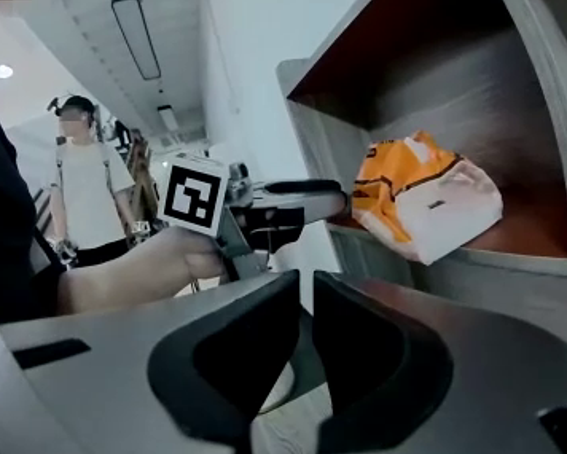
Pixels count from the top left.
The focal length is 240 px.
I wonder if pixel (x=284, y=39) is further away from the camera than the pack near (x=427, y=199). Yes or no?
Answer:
Yes.
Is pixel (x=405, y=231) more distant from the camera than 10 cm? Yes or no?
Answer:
Yes.
